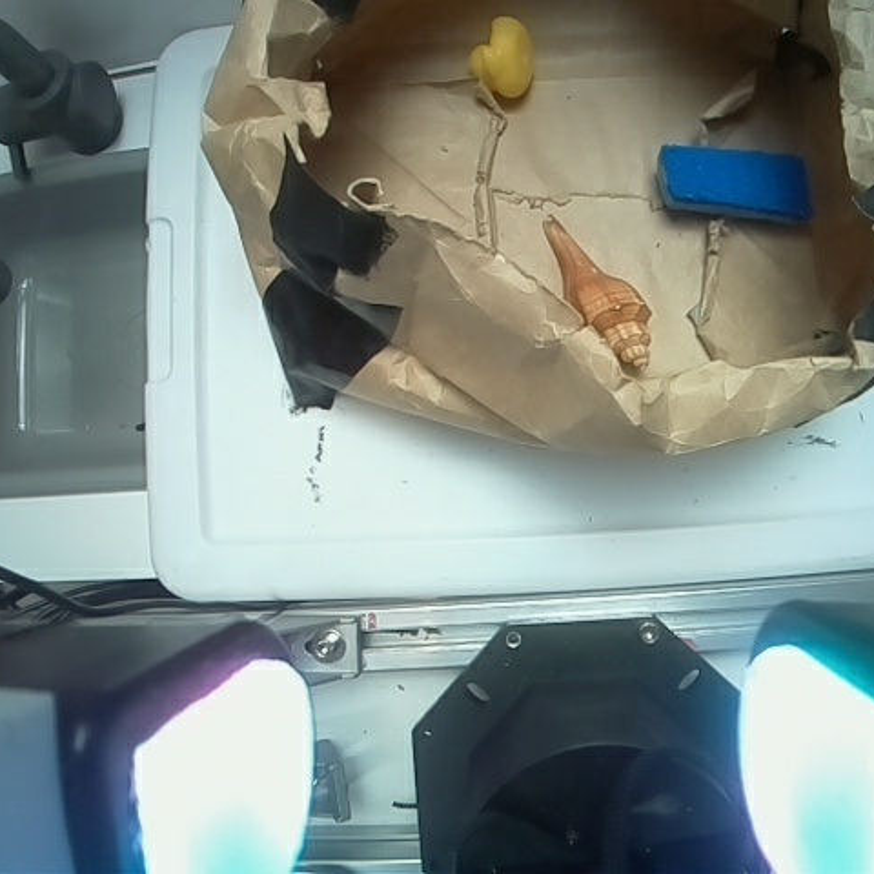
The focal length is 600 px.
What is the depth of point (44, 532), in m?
0.34
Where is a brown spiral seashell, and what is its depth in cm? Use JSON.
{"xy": [601, 301], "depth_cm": 27.3}
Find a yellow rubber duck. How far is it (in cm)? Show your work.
Position in the image: (503, 55)
Edge pixels: (470, 59), (532, 59)
Apparent span = 532 - 470 = 62 px
Actual span ≈ 3.1 cm
Depth = focal length · actual span / apparent span = 600 · 3.1 / 62 = 30.0 cm
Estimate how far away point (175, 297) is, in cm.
32.3
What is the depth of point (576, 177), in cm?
29.5
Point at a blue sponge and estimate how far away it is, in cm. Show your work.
Position in the image: (732, 182)
Edge pixels: (658, 176), (808, 191)
Apparent span = √((808 - 658)² + (191 - 176)²) = 151 px
Actual span ≈ 7.2 cm
Depth = focal length · actual span / apparent span = 600 · 7.2 / 151 = 28.6 cm
